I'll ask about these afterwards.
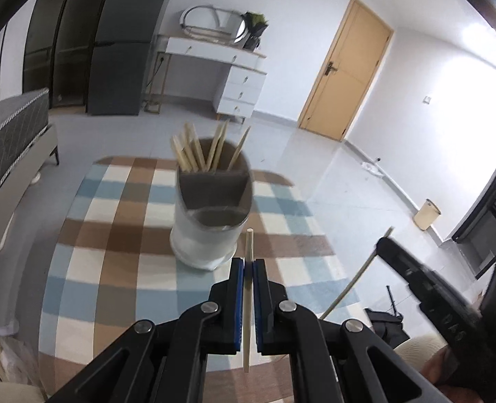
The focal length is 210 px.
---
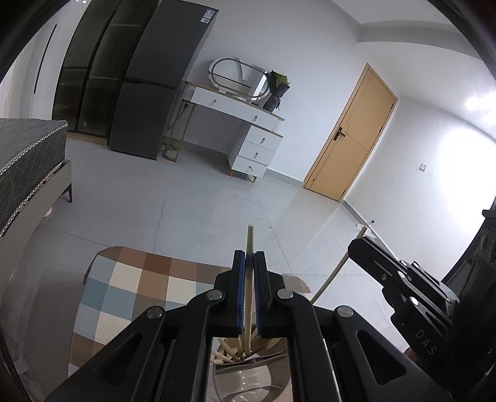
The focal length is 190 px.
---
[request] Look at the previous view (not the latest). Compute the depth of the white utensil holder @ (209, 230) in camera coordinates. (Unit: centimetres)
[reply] approx. 26.6 centimeters
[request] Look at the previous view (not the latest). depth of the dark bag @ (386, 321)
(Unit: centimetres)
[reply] approx. 66.7 centimeters
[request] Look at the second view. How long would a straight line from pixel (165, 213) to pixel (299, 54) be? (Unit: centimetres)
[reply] approx. 210.1 centimeters
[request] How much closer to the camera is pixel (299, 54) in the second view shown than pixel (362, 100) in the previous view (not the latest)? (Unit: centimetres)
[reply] 98.8 centimeters
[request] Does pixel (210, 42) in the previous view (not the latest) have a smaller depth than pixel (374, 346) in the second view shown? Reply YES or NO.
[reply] NO
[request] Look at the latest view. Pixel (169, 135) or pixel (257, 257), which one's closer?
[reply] pixel (257, 257)
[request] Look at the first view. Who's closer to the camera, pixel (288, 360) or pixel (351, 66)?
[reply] pixel (288, 360)
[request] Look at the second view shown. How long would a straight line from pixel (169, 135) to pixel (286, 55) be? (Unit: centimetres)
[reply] approx. 153.3 centimeters
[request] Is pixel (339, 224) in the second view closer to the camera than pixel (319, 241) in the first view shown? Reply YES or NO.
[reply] NO
